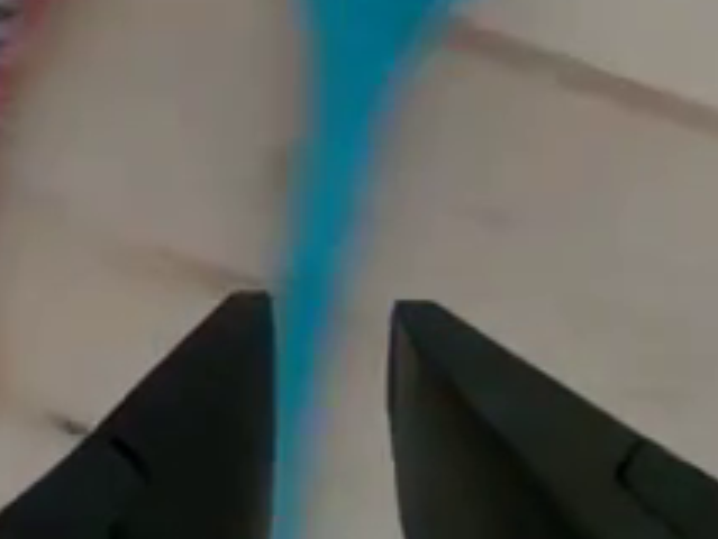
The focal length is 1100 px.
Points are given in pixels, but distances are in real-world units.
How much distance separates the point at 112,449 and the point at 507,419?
2.8 centimetres

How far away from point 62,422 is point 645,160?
0.09 meters

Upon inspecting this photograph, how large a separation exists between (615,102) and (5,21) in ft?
0.26

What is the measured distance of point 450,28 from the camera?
0.14 metres

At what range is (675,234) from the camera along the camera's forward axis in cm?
15.1

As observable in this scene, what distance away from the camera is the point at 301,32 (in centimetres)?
14.3

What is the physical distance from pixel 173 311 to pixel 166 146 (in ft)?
0.08

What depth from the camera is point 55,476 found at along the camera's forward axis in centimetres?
6.8

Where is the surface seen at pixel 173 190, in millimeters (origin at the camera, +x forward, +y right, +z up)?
(152, -26, 11)

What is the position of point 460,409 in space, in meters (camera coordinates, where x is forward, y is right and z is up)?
(0.084, 0.007, -0.010)

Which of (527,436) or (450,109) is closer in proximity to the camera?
(527,436)

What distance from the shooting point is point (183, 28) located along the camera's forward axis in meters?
0.14

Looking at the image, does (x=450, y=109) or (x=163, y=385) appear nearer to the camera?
(x=163, y=385)

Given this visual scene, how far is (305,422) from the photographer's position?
0.539ft

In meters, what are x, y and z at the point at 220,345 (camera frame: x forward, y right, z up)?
(0.091, -0.012, -0.006)

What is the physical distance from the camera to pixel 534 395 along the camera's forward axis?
85 mm

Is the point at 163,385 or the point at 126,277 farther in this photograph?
the point at 126,277

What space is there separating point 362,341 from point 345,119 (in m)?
0.03

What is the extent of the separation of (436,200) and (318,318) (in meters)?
0.02

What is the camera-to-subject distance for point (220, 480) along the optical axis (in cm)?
6.9

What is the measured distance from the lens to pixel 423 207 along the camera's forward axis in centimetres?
15.1
